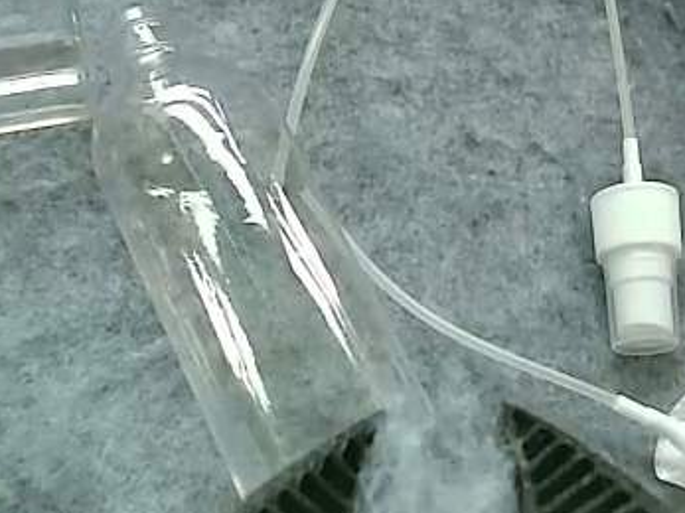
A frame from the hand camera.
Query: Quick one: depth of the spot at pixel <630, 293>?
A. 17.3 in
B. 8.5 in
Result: B
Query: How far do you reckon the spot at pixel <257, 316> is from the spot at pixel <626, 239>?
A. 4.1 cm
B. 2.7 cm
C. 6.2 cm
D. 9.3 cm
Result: D
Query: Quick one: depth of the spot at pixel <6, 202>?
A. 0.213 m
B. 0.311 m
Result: A
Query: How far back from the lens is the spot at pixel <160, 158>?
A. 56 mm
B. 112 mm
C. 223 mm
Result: C
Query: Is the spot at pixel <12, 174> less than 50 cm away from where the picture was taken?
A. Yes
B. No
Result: A
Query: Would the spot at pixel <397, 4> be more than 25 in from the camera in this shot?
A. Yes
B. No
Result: B
